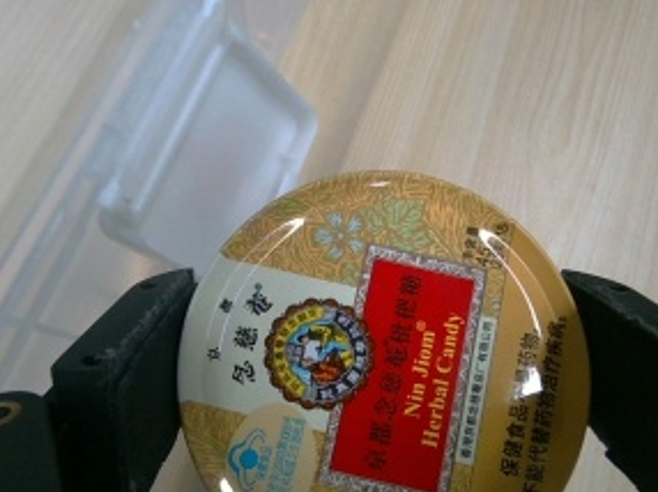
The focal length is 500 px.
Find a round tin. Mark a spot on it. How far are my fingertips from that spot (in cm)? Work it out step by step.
Where the fingertips would meet: pixel (374, 302), depth ≈ 11.4 cm
Round tin: pixel (383, 366), depth ≈ 7.9 cm
Ahead = object depth - fingertip depth = 7.9 - 11.4 = -3.5 cm
Right of the fingertips ≈ -0.1 cm
Down from the fingertips ≈ 0.8 cm
Total distance = sqrt(ahead^2 + right^2 + down^2) = sqrt((-3.5)^2 + (-0.1)^2 + 0.8^2) = 3.6 cm
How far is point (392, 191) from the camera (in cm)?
8.2
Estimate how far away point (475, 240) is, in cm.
8.1
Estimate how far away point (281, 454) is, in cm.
7.8
